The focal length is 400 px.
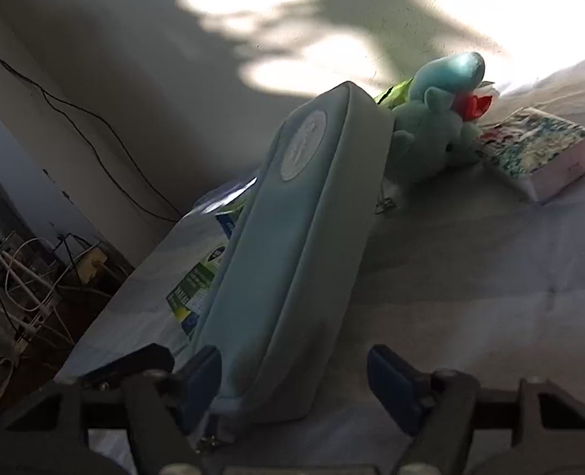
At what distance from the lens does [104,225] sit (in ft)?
2.465

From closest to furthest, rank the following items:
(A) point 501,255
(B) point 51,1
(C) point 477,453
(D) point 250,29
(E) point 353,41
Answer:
(C) point 477,453
(A) point 501,255
(E) point 353,41
(D) point 250,29
(B) point 51,1

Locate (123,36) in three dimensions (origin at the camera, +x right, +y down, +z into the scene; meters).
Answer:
(-0.267, -0.323, 0.548)

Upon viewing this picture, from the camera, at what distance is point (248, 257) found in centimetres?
19.7

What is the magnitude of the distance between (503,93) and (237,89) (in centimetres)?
35.8

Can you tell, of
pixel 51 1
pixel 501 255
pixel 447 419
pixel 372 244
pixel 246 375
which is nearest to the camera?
pixel 447 419

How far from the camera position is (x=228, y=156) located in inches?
25.59

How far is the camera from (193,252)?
49.1 cm

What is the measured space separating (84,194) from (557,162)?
78.0 centimetres

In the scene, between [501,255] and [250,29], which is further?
[250,29]

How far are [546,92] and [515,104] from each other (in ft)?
0.101

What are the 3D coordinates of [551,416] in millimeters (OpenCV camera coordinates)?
(58, 39, 70)

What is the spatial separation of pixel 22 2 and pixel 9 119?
24.0 centimetres

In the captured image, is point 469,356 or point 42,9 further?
point 42,9

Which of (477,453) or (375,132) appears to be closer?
(477,453)

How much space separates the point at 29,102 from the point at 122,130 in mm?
213

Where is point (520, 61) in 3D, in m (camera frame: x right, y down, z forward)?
(0.231, -0.185, 0.341)

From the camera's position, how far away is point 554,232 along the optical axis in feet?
0.559

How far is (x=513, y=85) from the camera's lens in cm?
32.6

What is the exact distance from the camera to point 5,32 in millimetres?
599

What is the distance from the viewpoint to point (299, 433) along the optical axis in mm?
177

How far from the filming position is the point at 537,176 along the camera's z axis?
0.182m

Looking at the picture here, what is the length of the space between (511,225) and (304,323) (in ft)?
0.402
